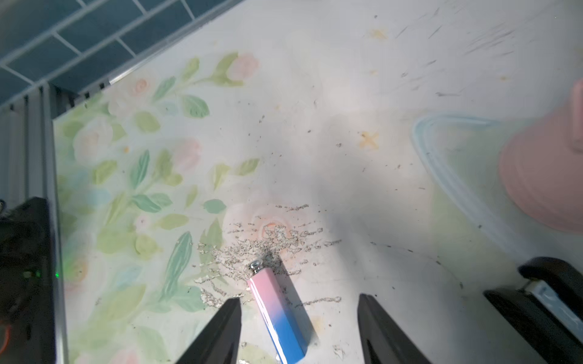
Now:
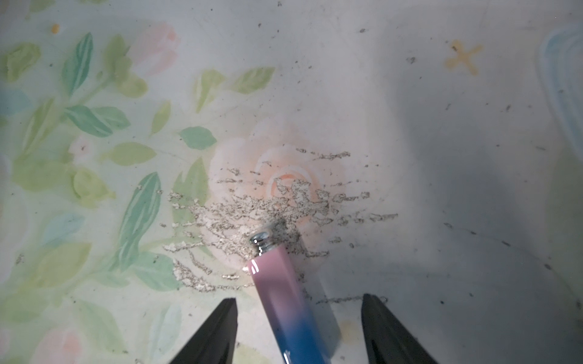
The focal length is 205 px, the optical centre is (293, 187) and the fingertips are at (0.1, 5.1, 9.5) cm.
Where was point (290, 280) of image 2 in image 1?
[275, 290]
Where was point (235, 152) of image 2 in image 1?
[238, 212]
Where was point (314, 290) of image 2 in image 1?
[293, 297]
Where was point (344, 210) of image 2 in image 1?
[308, 241]
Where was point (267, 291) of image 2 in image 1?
[261, 299]
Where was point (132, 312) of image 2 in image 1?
[173, 330]
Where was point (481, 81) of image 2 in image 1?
[381, 152]
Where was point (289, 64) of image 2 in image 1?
[268, 155]
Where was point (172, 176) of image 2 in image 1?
[199, 233]
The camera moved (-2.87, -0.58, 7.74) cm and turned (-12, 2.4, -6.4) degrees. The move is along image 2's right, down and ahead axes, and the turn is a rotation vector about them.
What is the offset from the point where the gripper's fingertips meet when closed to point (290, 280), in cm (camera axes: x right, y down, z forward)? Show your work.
Same point in image 1: (275, 290)
Lens distortion: small, but non-square pixels can throw off triangulation
Depth by eye ≈ 10.8 cm
Right of the camera ≈ -0.2 cm
Down from the camera ≈ 4.6 cm
Offset = (right, down, depth) - fingertips = (-0.2, 4.6, 10.8) - (0.1, 5.1, 9.5) = (-0.3, -0.5, 1.3) cm
Between the fingers? maybe
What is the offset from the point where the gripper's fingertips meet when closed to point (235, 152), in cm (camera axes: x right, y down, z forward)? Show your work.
Same point in image 1: (238, 212)
Lens distortion: small, but non-square pixels can throw off triangulation
Depth by eye ≈ 13.8 cm
Right of the camera ≈ -3.9 cm
Down from the camera ≈ -2.2 cm
Offset = (right, down, depth) - fingertips = (-3.9, -2.2, 13.8) - (0.1, 5.1, 9.5) = (-4.0, -7.3, 4.3) cm
Between the fingers? no
